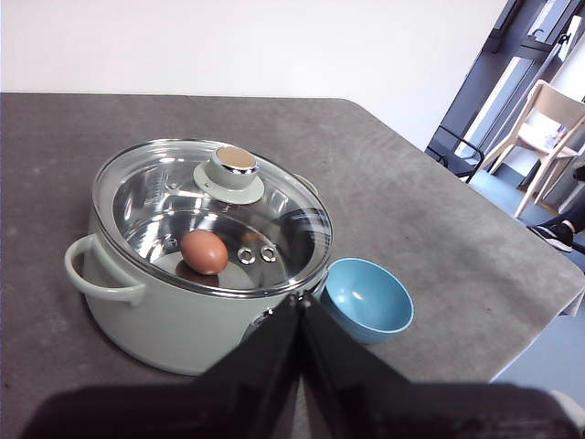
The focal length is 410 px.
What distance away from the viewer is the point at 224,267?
0.47 m

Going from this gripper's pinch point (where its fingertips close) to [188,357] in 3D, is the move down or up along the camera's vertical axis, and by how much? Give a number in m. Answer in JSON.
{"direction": "down", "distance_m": 0.095}

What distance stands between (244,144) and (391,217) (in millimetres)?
319

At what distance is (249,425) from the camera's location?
6.4 cm

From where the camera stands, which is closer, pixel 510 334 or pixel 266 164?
pixel 266 164

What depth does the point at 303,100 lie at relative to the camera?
1.11 metres

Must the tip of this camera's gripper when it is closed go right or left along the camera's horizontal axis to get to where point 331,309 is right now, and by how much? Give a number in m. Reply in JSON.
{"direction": "right", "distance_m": 0.037}

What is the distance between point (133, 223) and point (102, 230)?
0.296 feet

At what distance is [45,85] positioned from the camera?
0.73 metres

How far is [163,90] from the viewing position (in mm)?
874

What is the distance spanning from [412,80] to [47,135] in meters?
1.14

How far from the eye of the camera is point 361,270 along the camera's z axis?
0.55 metres

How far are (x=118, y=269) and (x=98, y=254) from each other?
0.084 feet

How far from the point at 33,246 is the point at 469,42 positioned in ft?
4.86

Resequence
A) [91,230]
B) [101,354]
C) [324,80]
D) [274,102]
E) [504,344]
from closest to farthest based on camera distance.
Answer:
[91,230], [101,354], [504,344], [274,102], [324,80]

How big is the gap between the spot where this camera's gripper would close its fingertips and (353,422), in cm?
7.0

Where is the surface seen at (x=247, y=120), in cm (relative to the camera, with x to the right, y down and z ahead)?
(-11.3, -21.8, 90.4)

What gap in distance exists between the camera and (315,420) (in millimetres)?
101

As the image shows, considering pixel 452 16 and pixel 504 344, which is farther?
pixel 452 16

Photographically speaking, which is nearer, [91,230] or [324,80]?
[91,230]

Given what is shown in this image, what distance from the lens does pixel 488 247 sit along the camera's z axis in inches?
31.99

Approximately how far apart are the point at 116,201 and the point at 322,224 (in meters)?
0.21

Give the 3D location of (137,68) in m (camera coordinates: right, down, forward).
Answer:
(-0.313, -0.295, 0.809)

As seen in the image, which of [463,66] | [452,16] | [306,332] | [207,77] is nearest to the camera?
[306,332]

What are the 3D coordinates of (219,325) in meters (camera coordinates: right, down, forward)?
(-0.067, 0.088, 0.350)

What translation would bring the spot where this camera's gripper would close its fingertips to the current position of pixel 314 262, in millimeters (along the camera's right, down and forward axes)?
(16, 17, 291)

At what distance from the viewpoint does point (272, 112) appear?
98.0cm
